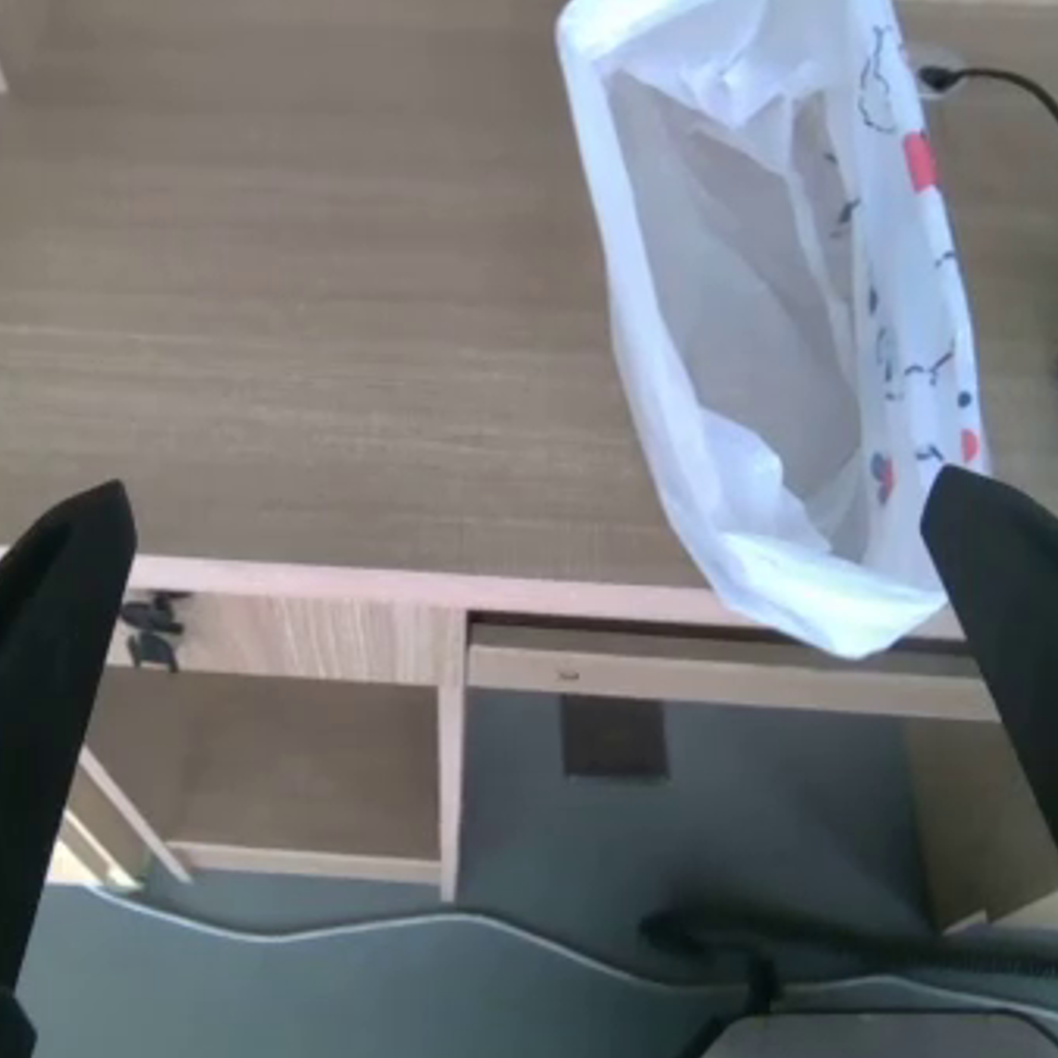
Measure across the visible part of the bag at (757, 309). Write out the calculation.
Physical size ≈ 13.1 cm
Opposite edges: (615, 336), (960, 272)
Apparent size = √((960 - 615)² + (336 - 272)²) = 351 px
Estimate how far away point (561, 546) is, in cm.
45.5
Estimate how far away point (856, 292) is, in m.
0.493
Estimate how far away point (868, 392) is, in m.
0.474
